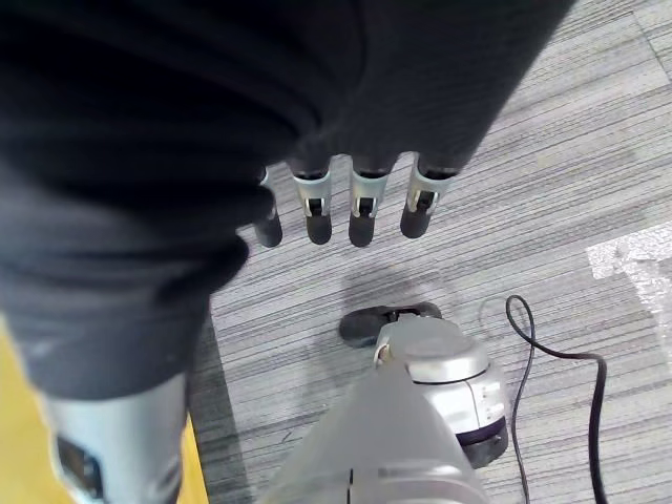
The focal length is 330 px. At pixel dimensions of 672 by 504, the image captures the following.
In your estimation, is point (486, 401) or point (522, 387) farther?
point (522, 387)

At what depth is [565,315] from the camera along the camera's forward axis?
0.593m

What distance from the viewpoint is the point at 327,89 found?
6.6 centimetres

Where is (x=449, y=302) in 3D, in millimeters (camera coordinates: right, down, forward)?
(244, 66, 628)

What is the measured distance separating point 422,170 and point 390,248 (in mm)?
532

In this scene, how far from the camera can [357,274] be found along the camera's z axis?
0.645 m

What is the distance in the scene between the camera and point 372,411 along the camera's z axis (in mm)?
222

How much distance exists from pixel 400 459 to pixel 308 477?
0.047 meters

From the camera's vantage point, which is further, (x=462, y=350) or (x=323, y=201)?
(x=462, y=350)

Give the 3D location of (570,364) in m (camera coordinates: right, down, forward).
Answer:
(0.438, 0.170, 0.584)

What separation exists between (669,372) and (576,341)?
15.5 centimetres

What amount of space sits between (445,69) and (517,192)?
2.166ft

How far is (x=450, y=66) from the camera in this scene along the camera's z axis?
6.8 centimetres

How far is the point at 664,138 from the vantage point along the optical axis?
0.587 meters

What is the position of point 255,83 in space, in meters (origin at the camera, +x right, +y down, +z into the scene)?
(-0.011, -0.031, 0.055)

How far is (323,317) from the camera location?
2.043 feet

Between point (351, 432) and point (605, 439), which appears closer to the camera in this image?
point (351, 432)

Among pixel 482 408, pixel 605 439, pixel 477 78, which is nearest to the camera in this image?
pixel 477 78

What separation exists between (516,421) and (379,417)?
512 mm

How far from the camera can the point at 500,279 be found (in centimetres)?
61.4

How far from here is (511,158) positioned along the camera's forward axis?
63.2 centimetres

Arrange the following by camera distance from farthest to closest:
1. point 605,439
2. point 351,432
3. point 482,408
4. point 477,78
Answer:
point 605,439 → point 482,408 → point 351,432 → point 477,78

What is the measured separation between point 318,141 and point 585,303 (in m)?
0.685
